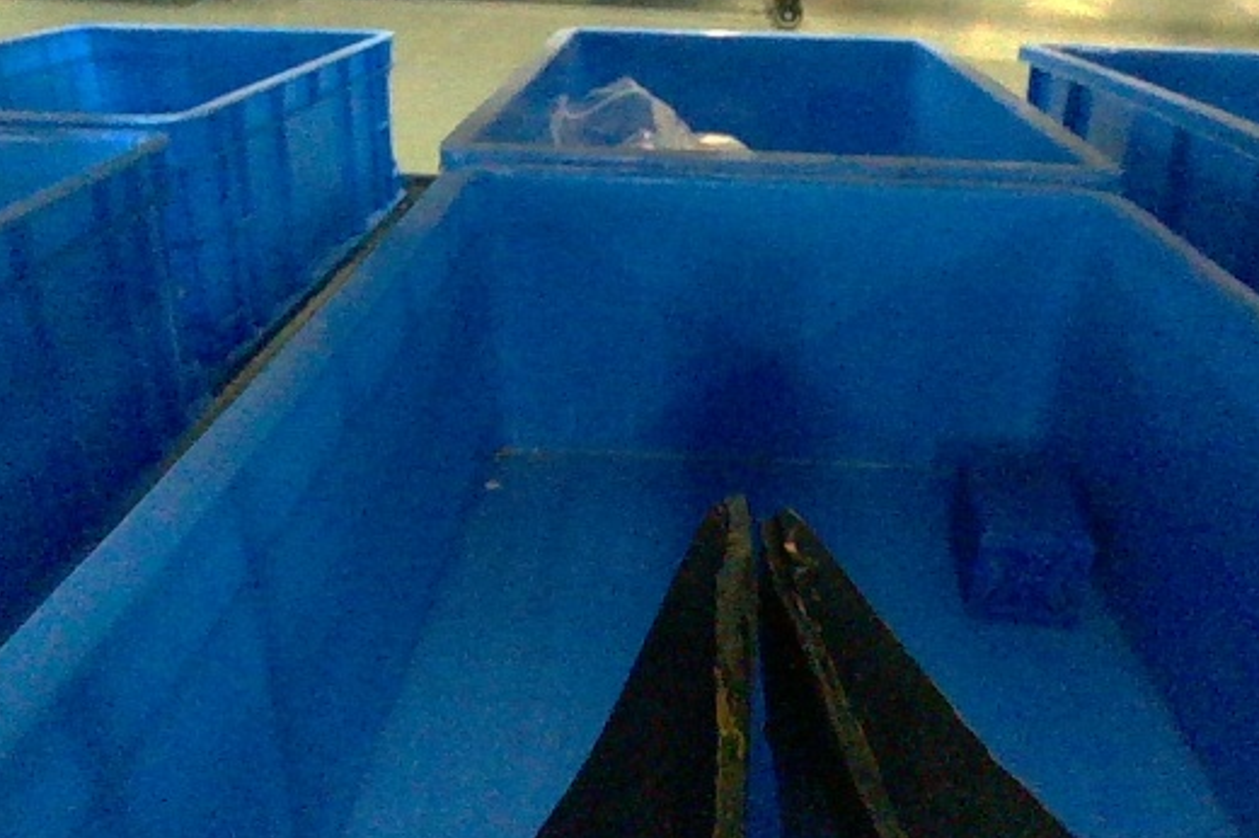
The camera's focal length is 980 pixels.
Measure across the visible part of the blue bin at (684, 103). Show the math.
Actual size ≈ 34.3 cm
Edges: (491, 98), (1033, 114)
Apparent size = √((1033 − 491)² + (114 − 98)²) = 542 px
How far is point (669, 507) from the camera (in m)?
0.487
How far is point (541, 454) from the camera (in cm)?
52.7
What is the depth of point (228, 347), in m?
0.624
